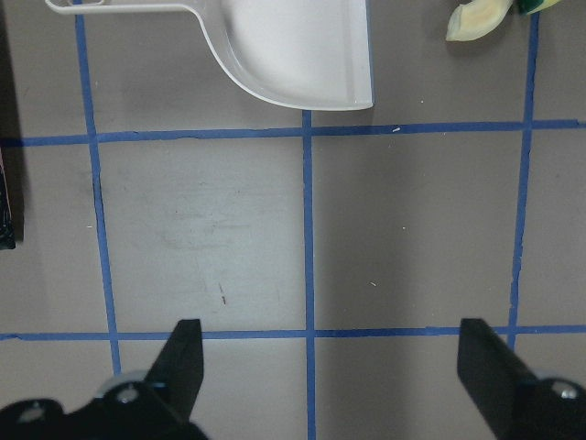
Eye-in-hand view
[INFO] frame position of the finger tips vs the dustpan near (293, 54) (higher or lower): lower
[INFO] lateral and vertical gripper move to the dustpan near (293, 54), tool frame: 0.026 metres left and 0.148 metres up
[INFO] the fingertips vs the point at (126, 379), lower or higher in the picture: higher
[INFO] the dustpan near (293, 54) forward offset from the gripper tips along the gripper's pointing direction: 0.328 metres
